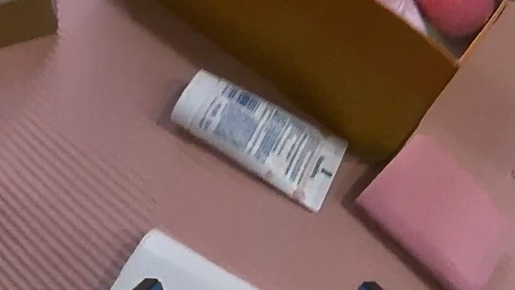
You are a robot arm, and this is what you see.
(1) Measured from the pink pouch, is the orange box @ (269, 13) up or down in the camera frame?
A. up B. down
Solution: A
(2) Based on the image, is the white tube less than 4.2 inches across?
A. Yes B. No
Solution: A
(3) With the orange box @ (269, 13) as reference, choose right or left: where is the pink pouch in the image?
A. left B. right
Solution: B
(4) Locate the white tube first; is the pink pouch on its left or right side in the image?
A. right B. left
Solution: A
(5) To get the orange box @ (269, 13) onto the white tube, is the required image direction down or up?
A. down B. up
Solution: A
